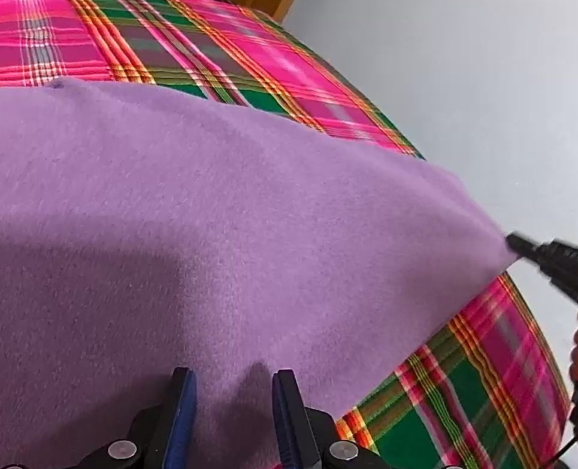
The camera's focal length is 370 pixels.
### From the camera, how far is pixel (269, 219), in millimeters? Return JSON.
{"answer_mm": 168}

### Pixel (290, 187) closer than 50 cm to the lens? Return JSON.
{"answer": true}

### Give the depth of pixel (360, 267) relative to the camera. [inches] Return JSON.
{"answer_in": 7.4}

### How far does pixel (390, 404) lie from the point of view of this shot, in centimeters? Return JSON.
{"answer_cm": 16.4}

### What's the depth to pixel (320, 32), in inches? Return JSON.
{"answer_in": 45.4}

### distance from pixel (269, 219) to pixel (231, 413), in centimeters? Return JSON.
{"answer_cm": 8.7}

